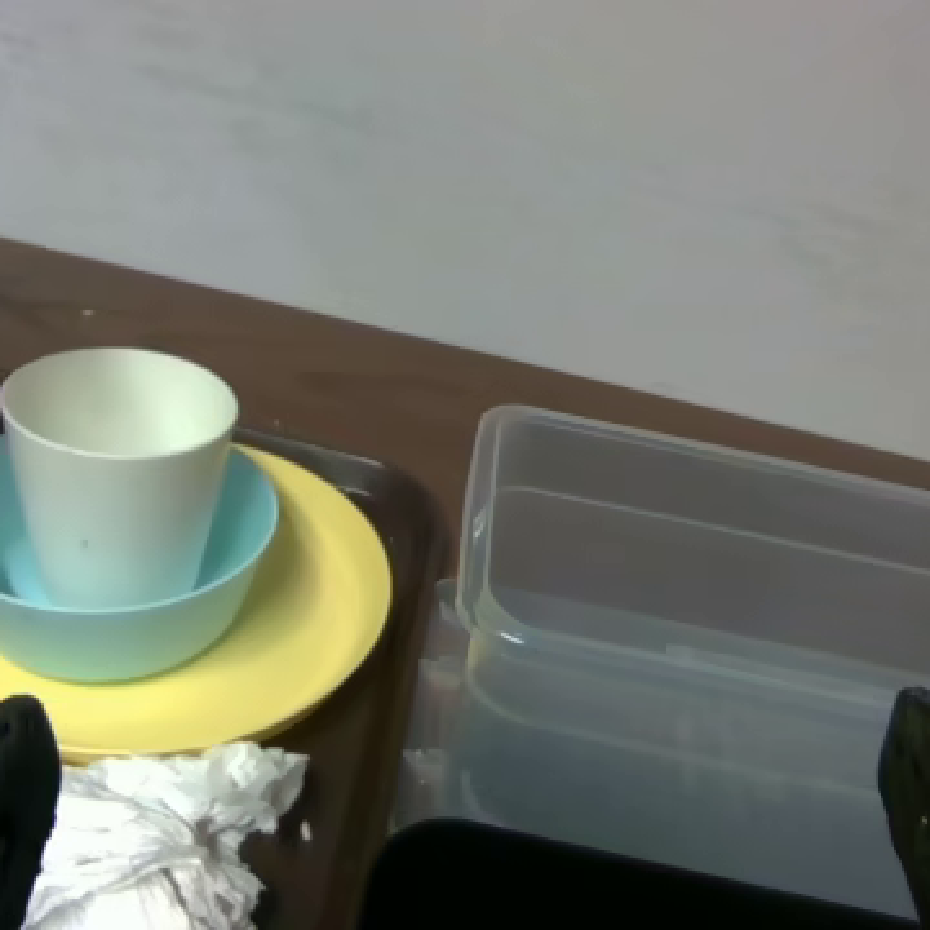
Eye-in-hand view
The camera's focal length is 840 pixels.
Sliding the camera sideways to centre the yellow plate near column 233, row 696, which way should it move, right or left?
Answer:
left
Which side of the cup is its far side from the gripper, left or right, as the camera sees it?
Answer:
left
If this photo were rotated 180 degrees, which side would the yellow plate near column 233, row 696 be on, left or right?
Answer:
right
From the camera's view, which side of the gripper, left or right, is opposite the side the cup is on?
Answer:
right
Which way, right or left, should the light blue bowl near column 112, row 644 be pushed, as seen from the camera, to bring it to the middle of the picture?
Answer:
right
